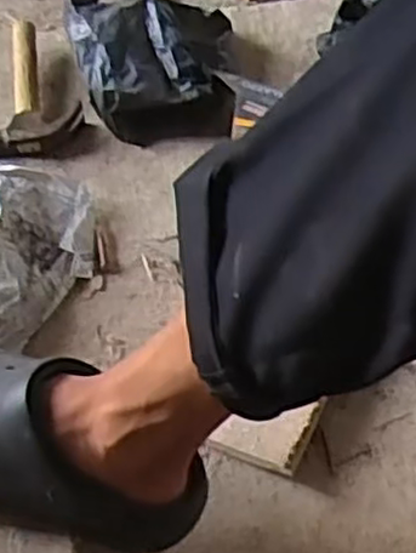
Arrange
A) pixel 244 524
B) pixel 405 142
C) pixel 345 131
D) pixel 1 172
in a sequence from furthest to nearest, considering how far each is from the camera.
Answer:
1. pixel 1 172
2. pixel 244 524
3. pixel 345 131
4. pixel 405 142

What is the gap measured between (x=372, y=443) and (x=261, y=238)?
0.386 m

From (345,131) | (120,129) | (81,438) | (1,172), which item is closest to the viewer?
(345,131)

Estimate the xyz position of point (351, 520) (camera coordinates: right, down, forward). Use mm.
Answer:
(122, 209, 696)

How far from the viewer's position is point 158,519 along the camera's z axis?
0.596 m

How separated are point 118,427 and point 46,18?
84.2 cm

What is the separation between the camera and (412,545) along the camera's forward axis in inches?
26.73

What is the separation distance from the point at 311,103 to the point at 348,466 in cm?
42.5

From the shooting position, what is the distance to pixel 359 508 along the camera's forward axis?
0.704 metres

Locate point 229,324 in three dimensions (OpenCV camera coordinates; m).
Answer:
(0.012, 0.026, 0.441)

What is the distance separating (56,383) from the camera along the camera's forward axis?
0.572m

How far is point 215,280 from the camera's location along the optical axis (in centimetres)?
45.2

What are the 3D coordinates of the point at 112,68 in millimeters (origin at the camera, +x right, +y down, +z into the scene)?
(-110, -240, 957)

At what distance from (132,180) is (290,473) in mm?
401

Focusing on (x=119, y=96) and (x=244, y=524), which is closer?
(x=244, y=524)

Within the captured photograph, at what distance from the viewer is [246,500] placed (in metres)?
0.712

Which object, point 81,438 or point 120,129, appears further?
point 120,129

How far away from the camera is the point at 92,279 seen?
855 mm

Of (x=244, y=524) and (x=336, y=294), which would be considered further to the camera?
(x=244, y=524)

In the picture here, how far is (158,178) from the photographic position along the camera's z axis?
0.942m

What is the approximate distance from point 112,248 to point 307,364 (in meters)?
0.479

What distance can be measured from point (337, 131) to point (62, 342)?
49.4cm

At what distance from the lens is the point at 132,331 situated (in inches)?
32.22
